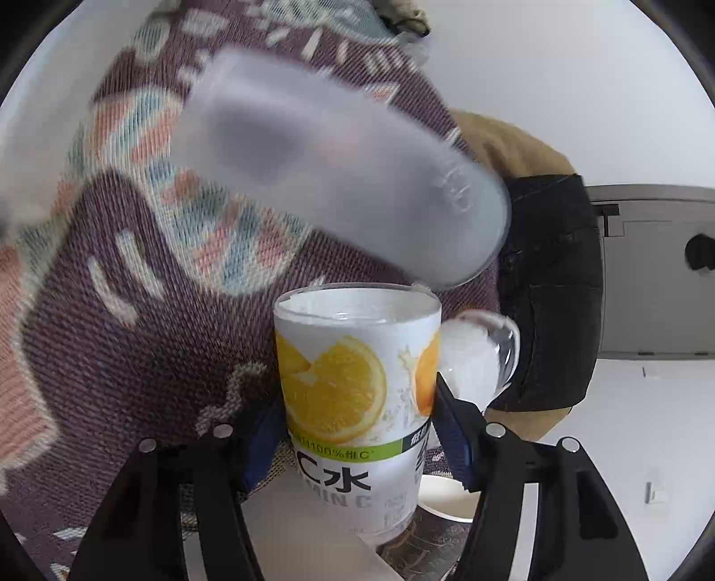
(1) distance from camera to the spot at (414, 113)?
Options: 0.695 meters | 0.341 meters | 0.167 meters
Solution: 0.167 meters
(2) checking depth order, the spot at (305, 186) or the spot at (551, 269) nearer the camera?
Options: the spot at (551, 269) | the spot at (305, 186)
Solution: the spot at (305, 186)
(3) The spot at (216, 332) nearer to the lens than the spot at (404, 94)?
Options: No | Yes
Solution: Yes
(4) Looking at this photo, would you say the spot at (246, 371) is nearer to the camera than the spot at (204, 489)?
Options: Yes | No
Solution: No
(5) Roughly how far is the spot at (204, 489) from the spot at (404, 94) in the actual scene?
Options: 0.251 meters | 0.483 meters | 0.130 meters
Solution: 0.251 meters
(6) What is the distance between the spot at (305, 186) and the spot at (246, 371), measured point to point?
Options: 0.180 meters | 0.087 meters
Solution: 0.087 meters
